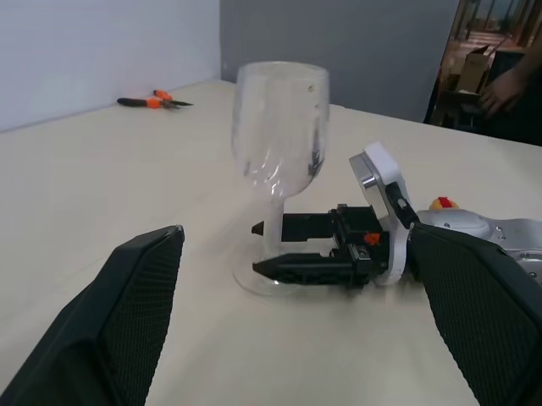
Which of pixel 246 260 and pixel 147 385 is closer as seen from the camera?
pixel 147 385

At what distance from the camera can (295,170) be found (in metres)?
0.219

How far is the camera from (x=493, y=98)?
932mm

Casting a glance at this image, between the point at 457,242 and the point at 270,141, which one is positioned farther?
the point at 270,141

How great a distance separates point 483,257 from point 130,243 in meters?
0.081

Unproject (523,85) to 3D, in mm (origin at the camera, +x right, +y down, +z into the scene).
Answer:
(680, -323, 885)

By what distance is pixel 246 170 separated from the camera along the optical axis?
0.224 metres

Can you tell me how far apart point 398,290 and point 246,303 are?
0.133m

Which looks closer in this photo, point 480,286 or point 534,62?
point 480,286

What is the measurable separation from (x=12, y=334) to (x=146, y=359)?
0.236 m

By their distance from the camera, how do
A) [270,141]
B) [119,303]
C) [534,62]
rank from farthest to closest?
[534,62], [270,141], [119,303]

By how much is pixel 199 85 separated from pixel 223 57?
129 mm

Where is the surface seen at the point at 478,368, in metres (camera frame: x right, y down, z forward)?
(0.045, 0.036, 0.071)

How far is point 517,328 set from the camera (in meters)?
0.061

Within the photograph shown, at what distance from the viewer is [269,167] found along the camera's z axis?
0.714 ft

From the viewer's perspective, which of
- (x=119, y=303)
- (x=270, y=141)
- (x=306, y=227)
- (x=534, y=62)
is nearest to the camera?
(x=119, y=303)

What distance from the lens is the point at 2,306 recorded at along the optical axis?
0.256 meters

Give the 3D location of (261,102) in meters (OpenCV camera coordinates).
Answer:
(-0.006, -0.061, 0.200)

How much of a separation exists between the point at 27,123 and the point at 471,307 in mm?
704

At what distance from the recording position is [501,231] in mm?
266

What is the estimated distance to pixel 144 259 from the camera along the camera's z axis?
74 mm

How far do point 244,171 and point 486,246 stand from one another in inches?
6.59

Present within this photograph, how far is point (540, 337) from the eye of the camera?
0.057 meters
